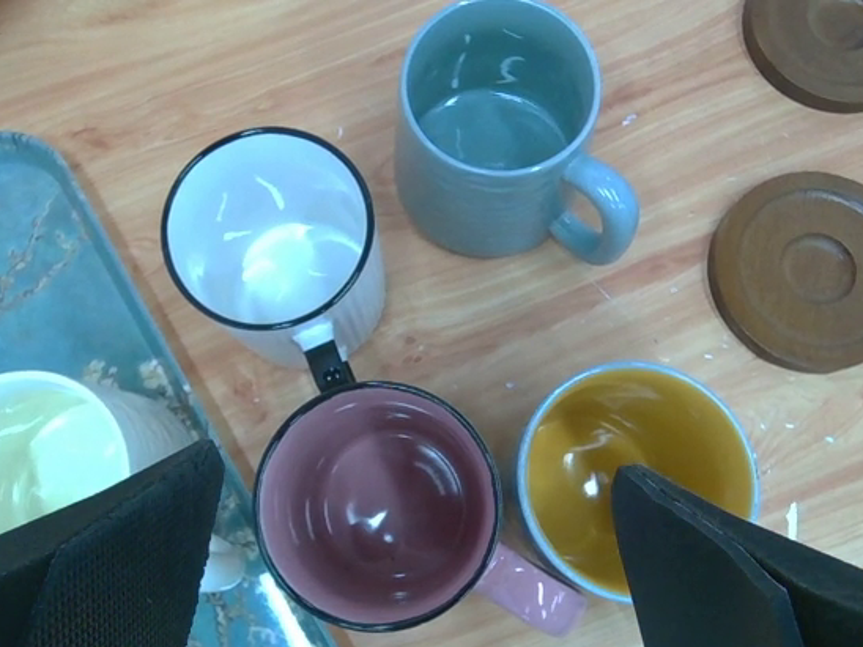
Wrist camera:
(1) To centre the cream cup at (21, 465) by trimming the frame, which side should I trim, left or right?
Solution: Right
(2) Would a small leftward step of the gripper, as seen by the wrist camera, shrink its side-to-side gap to the white dark-rimmed cup at (271, 236)?
Solution: Yes
(3) To get the white dark-rimmed cup at (271, 236) sliding toward the cream cup at (21, 465), which side of it do I hit, right or left, camera view?
Solution: Right
